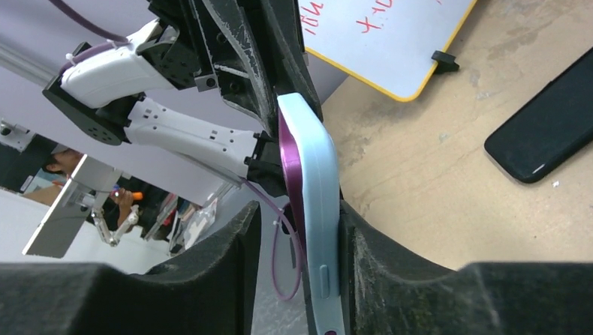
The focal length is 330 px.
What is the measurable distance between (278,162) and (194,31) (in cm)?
30.1

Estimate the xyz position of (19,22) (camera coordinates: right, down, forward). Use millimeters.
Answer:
(-541, -285, 643)

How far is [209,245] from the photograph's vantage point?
9.2cm

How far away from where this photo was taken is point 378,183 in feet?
1.599

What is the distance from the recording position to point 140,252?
2.752 m

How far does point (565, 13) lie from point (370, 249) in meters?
0.456

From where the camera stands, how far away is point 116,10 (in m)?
0.650

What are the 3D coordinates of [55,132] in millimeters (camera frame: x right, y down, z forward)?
(-692, -101, 935)

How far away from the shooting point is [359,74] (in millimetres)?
485

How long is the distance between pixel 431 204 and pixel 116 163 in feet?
3.112

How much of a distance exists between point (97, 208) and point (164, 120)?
92.4cm

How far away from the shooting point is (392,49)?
0.481m

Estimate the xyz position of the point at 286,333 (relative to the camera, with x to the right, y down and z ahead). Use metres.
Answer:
(-0.015, 0.250, 0.483)

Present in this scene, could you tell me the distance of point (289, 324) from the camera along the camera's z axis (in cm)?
48.8

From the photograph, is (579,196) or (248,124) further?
(248,124)

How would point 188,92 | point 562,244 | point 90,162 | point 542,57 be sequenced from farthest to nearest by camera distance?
point 90,162, point 188,92, point 542,57, point 562,244

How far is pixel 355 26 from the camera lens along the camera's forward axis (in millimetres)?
492

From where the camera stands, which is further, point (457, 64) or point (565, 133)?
point (457, 64)

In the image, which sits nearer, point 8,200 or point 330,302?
point 330,302

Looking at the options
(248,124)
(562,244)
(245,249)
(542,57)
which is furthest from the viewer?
(248,124)

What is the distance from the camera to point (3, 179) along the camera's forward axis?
3.372ft

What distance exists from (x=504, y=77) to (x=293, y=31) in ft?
1.135

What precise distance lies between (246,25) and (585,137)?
31.2cm
